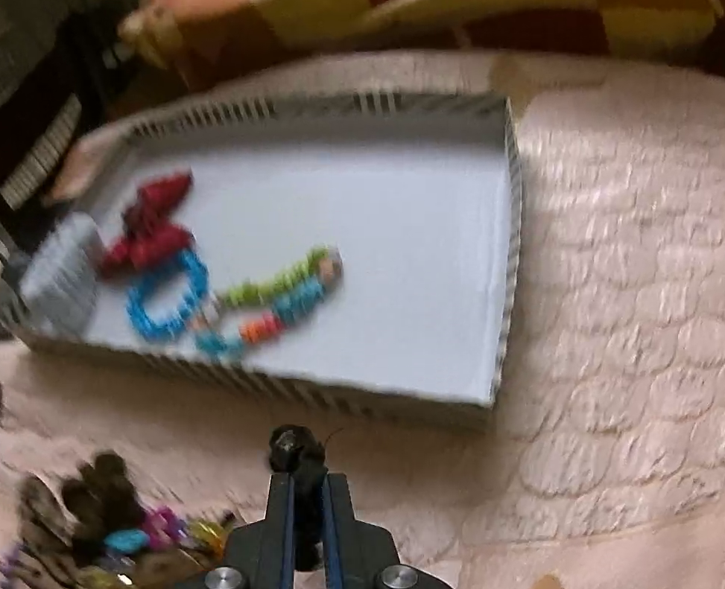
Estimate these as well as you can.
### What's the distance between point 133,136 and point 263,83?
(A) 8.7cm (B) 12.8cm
B

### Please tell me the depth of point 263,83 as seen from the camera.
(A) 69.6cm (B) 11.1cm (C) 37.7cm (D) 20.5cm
C

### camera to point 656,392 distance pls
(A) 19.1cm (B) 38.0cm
A

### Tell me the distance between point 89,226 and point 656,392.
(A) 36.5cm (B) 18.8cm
A

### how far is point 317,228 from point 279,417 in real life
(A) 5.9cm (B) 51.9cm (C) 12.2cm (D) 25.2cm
C

